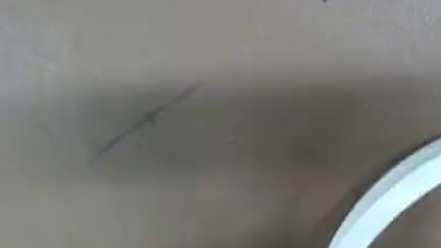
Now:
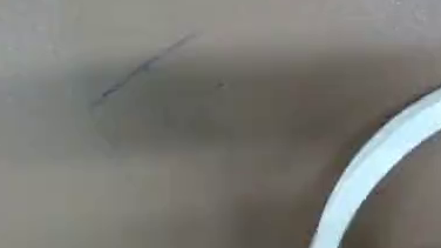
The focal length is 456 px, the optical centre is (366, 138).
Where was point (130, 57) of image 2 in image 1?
[138, 106]
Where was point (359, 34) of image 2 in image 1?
[366, 84]
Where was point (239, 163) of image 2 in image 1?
[246, 211]
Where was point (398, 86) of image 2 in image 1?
[405, 134]
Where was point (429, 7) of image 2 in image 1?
[436, 57]
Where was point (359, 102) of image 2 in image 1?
[366, 150]
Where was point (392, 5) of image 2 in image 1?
[399, 55]
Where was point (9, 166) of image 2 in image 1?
[14, 214]
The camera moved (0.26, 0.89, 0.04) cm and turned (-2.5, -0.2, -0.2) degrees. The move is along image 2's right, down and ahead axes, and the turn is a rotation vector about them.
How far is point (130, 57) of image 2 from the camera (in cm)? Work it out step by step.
In image 1: (138, 106)
Lens distortion: small
Without the rotation = (138, 106) rotated by (2.5, 0.2, 0.2) degrees = (139, 85)
Disparity in y = 85 - 57 = 28 px
Pixels from centre = 85 - 138 = -53 px
Depth = (focal length × move down - pixels from centre × move ahead) / disparity = (456 × 0.89 - (-53) × 0.04) / 28 = (405.84 - (-2.12)) / 28 = 407.96 / 28 = 14.6 cm
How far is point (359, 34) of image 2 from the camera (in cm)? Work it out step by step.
In image 1: (366, 84)
Lens distortion: small
Without the rotation = (366, 84) rotated by (2.5, 0.2, 0.2) degrees = (368, 64)
Disparity in y = 64 - 34 = 30 px
Pixels from centre = 64 - 138 = -74 px
Depth = (focal length × move down - pixels from centre × move ahead) / disparity = (456 × 0.89 - (-74) × 0.04) / 30 = (405.84 - (-2.96)) / 30 = 408.8 / 30 = 13.6 cm
